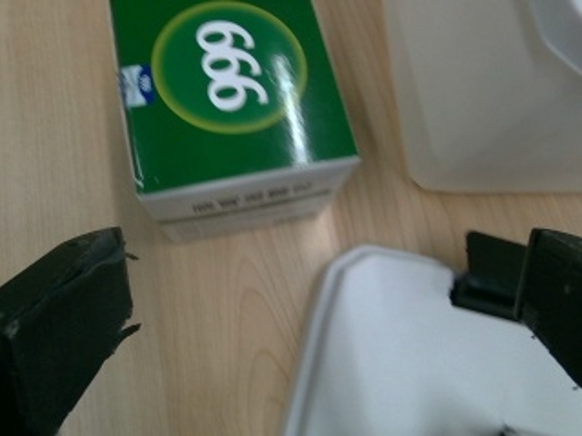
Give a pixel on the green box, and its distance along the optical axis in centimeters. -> (x=224, y=89), 13.8 centimeters
